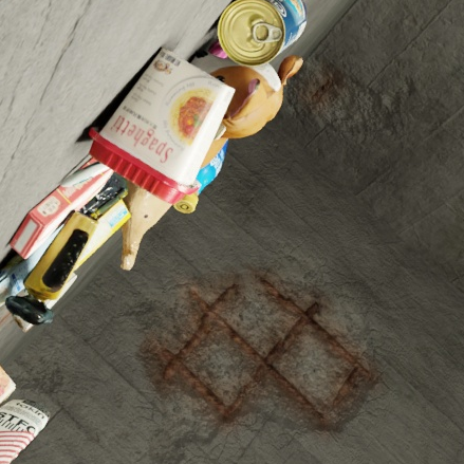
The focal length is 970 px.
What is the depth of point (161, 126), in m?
0.89
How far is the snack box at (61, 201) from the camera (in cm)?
109.6
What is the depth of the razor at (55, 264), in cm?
111.7
